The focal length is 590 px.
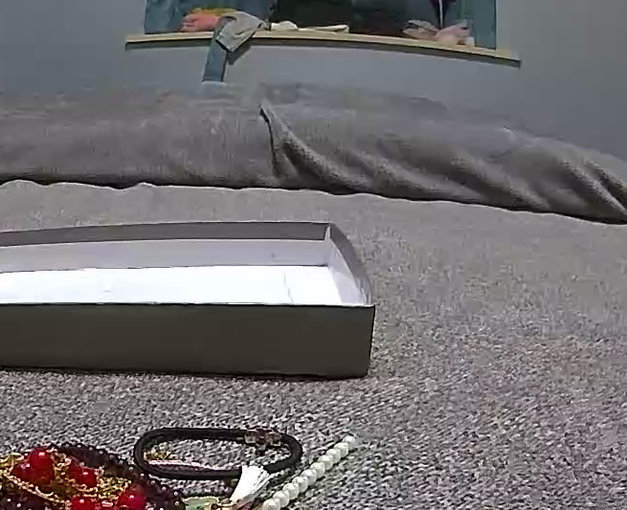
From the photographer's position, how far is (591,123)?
2.28 metres

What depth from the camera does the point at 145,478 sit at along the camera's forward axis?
18.5cm

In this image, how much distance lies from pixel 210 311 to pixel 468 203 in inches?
23.43

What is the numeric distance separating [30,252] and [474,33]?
227.7cm

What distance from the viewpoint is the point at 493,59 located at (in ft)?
7.44

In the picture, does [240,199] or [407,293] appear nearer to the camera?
[407,293]

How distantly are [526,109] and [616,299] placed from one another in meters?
2.08

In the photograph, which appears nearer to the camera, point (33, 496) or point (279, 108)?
point (33, 496)

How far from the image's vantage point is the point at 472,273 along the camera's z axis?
1.571 feet

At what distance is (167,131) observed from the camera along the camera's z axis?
0.88m

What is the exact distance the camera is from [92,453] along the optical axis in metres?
0.20

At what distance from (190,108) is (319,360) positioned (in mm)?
753

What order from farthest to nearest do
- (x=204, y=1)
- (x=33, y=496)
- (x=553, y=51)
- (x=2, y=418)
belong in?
(x=204, y=1), (x=553, y=51), (x=2, y=418), (x=33, y=496)

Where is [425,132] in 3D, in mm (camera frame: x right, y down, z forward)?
(166, -178, 835)

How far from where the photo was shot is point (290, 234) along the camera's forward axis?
45.8 centimetres

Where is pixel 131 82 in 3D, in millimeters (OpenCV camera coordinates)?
(-731, -756, 2363)

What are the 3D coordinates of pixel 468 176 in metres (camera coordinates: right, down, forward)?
(0.217, -0.112, 0.796)

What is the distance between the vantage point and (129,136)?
0.88 metres

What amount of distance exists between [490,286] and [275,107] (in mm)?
552

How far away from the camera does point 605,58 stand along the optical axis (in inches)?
86.65

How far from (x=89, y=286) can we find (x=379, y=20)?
2.41 meters

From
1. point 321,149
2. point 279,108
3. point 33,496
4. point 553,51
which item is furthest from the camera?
point 553,51

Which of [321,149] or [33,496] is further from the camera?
[321,149]
